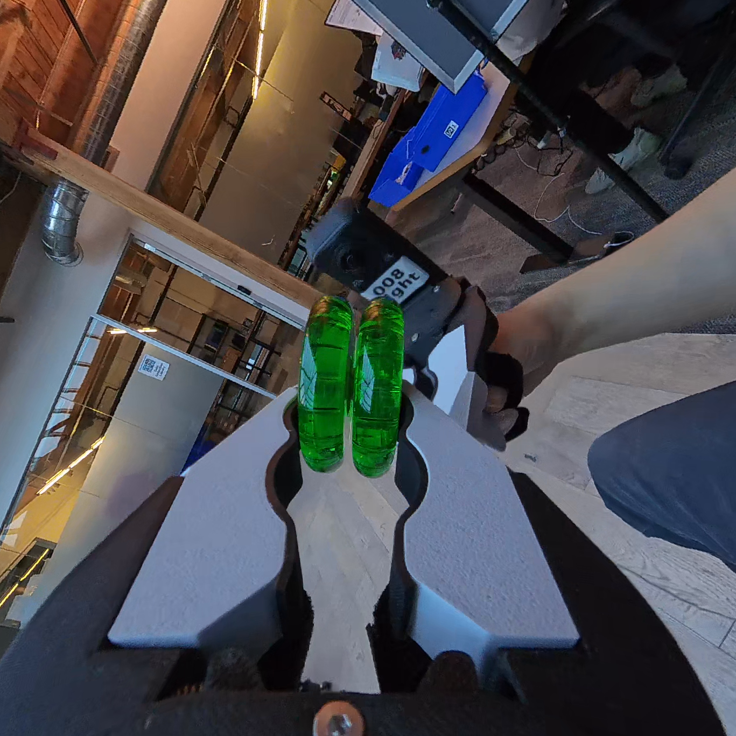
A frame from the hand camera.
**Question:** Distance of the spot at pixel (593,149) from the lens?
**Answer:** 3.7 feet

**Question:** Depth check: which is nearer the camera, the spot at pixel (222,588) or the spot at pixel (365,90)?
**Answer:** the spot at pixel (222,588)

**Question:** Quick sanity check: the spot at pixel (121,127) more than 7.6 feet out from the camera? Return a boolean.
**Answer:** true

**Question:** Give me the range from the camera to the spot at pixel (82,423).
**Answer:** 15.7 feet

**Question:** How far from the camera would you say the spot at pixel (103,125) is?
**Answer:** 12.3 feet

